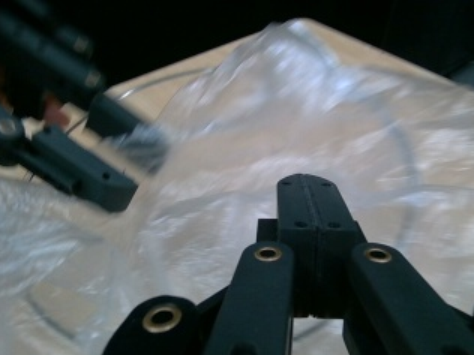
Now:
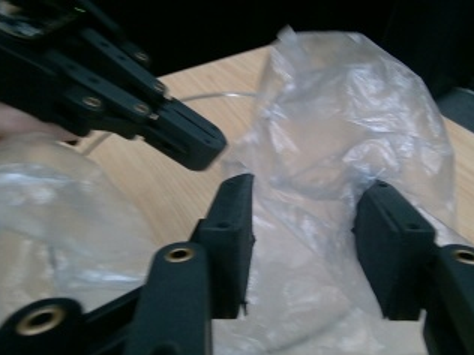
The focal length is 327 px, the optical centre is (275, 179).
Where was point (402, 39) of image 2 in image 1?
[411, 15]
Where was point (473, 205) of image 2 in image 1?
out of view
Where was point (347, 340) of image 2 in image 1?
hidden
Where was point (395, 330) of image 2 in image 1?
hidden
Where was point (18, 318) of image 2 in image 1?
on the gripper
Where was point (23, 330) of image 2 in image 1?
on the gripper
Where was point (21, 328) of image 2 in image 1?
on the gripper
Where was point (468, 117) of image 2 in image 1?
out of view
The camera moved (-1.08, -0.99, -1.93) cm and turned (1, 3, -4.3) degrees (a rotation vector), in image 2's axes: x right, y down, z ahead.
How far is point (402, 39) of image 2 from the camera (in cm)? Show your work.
Same point in image 1: (411, 15)
Lens distortion: small
Corrected for the turn = (411, 15) rotated by (-1, -3, 4.3) degrees = (402, 35)
Parallax in y = 35 - 39 = -4 px, too small to triangulate
Depth by eye: about 141.8 cm
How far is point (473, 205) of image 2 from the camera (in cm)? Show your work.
Same point in image 1: out of view, so can't triangulate
Depth by eye: about 37.2 cm
